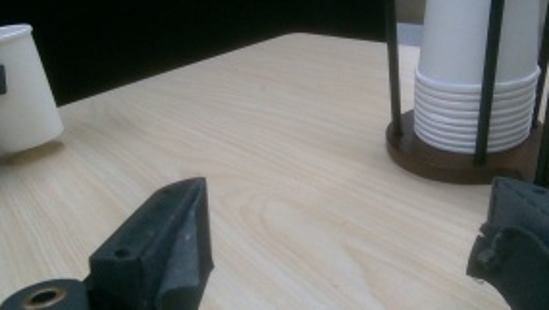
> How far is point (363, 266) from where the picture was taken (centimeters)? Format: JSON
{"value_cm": 20.3}
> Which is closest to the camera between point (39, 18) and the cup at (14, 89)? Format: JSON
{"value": "cup at (14, 89)"}
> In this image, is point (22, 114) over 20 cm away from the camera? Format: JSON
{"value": true}
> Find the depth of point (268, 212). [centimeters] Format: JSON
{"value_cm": 25.9}
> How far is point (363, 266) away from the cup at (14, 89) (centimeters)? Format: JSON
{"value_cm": 31.6}
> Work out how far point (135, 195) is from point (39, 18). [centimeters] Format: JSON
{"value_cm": 99.9}
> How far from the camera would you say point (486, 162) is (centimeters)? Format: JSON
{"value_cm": 24.2}
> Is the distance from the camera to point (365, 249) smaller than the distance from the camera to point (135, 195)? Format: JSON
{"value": true}
